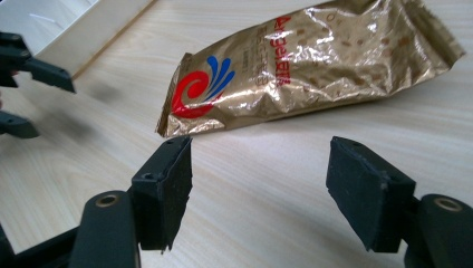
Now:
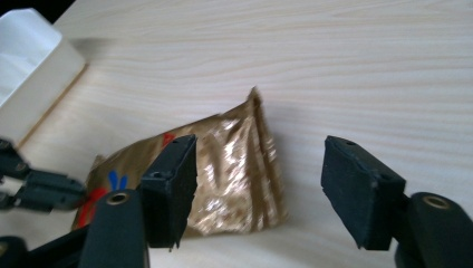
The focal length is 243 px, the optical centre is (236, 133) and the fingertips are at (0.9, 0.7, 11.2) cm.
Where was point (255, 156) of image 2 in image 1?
[400, 21]
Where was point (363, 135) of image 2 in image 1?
out of view
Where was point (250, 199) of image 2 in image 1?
[389, 64]
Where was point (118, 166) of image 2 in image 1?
[219, 52]
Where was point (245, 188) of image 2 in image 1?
[384, 55]
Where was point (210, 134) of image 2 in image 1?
[335, 11]
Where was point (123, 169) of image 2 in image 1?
[224, 53]
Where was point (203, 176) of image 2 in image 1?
[326, 50]
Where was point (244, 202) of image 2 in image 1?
[382, 68]
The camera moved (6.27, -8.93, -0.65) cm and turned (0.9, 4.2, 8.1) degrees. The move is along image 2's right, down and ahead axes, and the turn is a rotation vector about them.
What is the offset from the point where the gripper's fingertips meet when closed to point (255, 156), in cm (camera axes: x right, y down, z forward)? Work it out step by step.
Same point in image 1: (400, 21)
Lens distortion: small
With the camera's turn undone = (400, 21) rotated by (-0.9, -4.2, -8.1) degrees = (358, 11)
Shift in y = 11 − 156 = -145 px
Pixels from centre = 11 − 133 = -122 px
Depth = (focal length × move down − pixels from centre × move ahead) / shift = (243 × (-8.93) − (-122) × (-0.65)) / (-145) = (-2169.99 − 79.3) / (-145) = -2249.29 / (-145) = 15.5 cm
Right of the camera = (x − centre x) × depth / focal length = (255 − 236) × 15.5 / 243 = 1.2 cm
Down from the camera = (y − centre y) × depth / focal length = (156 − 133) × 15.5 / 243 = 1.5 cm
From the fingertips = (right, down, depth) − fingertips = (1.2, 1.5, 15.5) − (0.9, 0.7, 11.2) = (0.3, 0.8, 4.3) cm
Between the fingers? no
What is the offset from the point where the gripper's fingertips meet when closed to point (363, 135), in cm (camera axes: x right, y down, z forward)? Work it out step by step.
Same point in image 1: out of view, so can't triangulate
Depth by eye ≈ 16.6 cm
Right of the camera = (x − centre x) × depth / focal length = (363 − 236) × 16.6 / 243 = 8.7 cm
Down from the camera = (y − centre y) × depth / focal length = (135 − 133) × 16.6 / 243 = 0.1 cm
From the fingertips = (right, down, depth) − fingertips = (8.7, 0.1, 16.6) − (0.9, 0.7, 11.2) = (7.8, -0.6, 5.4) cm
Between the fingers? no
